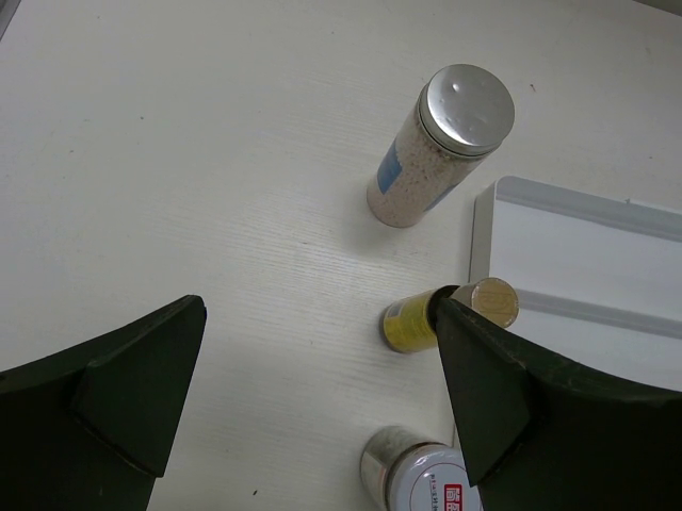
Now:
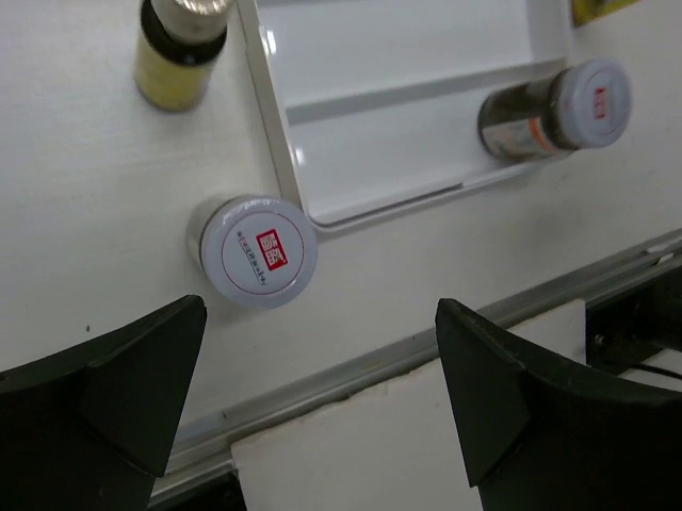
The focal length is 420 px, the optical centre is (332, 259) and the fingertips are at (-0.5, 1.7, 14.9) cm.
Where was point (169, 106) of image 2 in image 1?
[398, 348]
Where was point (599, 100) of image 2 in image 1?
out of view
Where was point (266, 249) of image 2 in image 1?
[449, 500]
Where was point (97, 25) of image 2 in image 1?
[372, 279]
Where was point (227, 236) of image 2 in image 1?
[422, 474]
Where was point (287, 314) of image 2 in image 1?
out of view
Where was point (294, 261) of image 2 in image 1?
out of view
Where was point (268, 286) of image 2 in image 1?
out of view
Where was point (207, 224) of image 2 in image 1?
[406, 454]
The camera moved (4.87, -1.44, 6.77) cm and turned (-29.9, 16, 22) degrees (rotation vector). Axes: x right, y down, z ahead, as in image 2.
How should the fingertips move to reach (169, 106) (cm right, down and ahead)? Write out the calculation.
Match in image 1: (398, 348)
Lens distortion: small
Without the rotation = (398, 348) rotated by (29.9, -16, -22) degrees = (266, 118)
Disparity in x = 266 - 169 = 97 px
Pixels from centre = 266 - 332 = -66 px
Depth = (focal length × move right - pixels from centre × move ahead) / disparity = (420 × 4.87 - (-66) × 6.77) / 97 = (2045.4 - (-446.82)) / 97 = 2492.22 / 97 = 25.7 cm
Right of the camera = (x - centre x) × depth / focal length = (169 - 332) × 25.7 / 420 = -10.0 cm
Down from the camera = (y - centre y) × depth / focal length = (106 - 259) × 25.7 / 420 = -9.4 cm
Offset = (right, down, depth) - fingertips = (-10.0, -9.4, 25.7) - (-0.5, 1.7, 14.9) = (-9.5, -11.1, 10.8) cm
Would the fingertips close on that exact spot? no
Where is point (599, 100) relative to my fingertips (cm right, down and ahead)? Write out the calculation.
Match in image 1: out of view, so can't triangulate
Depth ≈ 28.8 cm
Right of the camera ≈ 18.6 cm
Down from the camera ≈ -11.1 cm
Offset = (right, down, depth) - fingertips = (18.6, -11.1, 28.8) - (-0.5, 1.7, 14.9) = (19.1, -12.8, 13.9) cm
Would the fingertips close on that exact spot? no
